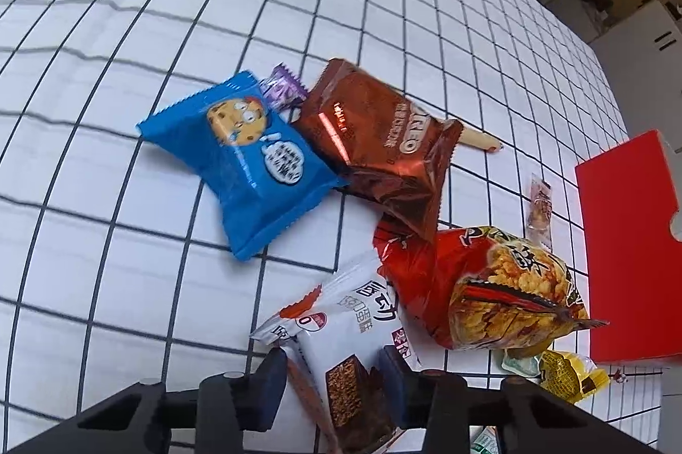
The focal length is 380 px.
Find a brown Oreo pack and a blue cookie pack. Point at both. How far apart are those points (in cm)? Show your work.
Brown Oreo pack: at (382, 146), depth ≈ 17.2 cm
Blue cookie pack: at (245, 166), depth ≈ 14.6 cm
Difference in the image plane ≈ 6.1 cm
Depth difference = 17.2 − 14.6 = 2.6 cm
Distance = √(difference in the image plane² + depth difference²) = √(6.1² + 2.6²) = 6.6 cm
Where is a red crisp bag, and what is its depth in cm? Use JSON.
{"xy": [485, 293], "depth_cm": 13.4}
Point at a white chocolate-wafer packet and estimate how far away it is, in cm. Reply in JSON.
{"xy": [347, 359], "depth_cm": 14.3}
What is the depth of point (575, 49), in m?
0.439
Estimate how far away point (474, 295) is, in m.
0.133
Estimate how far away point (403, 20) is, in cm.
26.6
